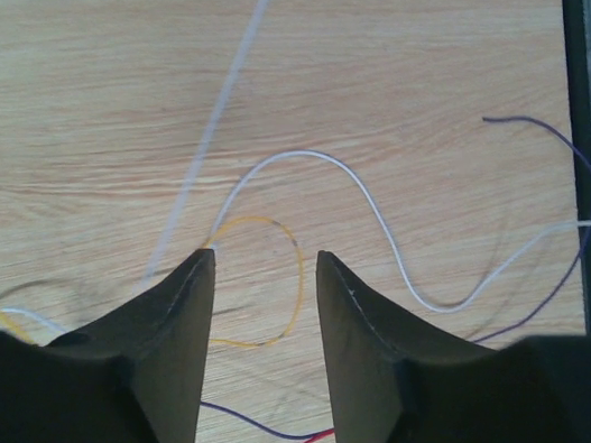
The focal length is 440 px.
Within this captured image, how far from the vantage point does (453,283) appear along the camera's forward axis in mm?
273

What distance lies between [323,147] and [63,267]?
0.15 metres

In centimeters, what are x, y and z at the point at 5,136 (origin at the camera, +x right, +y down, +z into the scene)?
(-13.6, -4.0, 19.8)

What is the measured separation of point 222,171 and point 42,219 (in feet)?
0.30

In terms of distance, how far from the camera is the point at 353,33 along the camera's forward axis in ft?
0.77

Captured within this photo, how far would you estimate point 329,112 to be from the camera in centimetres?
23.8

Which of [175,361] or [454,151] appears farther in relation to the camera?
[454,151]

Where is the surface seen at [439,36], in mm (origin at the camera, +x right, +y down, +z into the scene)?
(82, -105, 249)

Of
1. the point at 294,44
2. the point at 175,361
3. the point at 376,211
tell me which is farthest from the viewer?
the point at 376,211

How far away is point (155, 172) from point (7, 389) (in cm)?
19.2

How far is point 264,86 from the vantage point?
8.94 inches

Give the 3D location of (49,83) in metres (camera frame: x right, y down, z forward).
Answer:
(-0.116, -0.065, 0.200)

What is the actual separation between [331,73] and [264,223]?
89 millimetres

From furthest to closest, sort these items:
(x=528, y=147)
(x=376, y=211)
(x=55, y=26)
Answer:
1. (x=528, y=147)
2. (x=376, y=211)
3. (x=55, y=26)

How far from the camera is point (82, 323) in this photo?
21.9cm

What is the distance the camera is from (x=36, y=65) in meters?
0.20

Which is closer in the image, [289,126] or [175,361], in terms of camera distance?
[175,361]

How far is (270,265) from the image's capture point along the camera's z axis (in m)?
0.24

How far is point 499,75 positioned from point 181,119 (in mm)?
188

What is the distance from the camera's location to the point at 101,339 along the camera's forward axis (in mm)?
72

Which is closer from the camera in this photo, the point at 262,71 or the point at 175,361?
the point at 175,361

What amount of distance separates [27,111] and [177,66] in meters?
0.07

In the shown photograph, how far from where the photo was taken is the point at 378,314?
0.09 m
